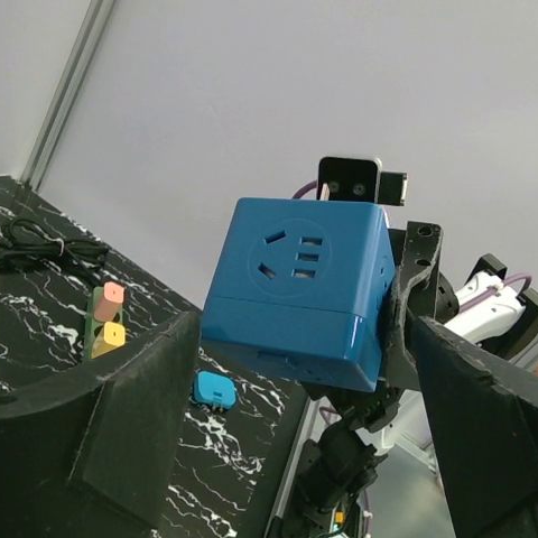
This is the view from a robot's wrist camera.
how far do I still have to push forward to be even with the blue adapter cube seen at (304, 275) It's 1.5 centimeters.
